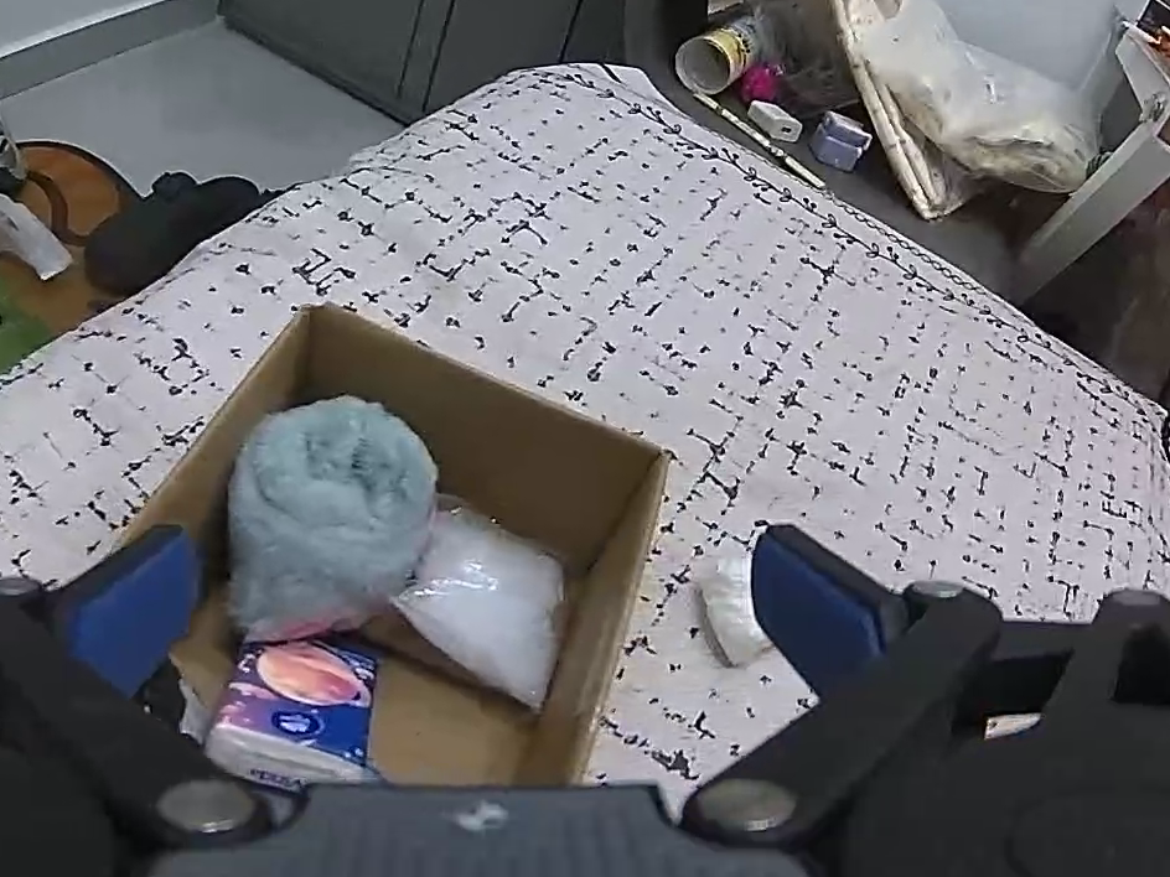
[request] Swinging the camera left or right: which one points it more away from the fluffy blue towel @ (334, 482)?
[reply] Right.
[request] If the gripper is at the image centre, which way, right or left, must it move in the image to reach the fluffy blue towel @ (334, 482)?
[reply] Left.
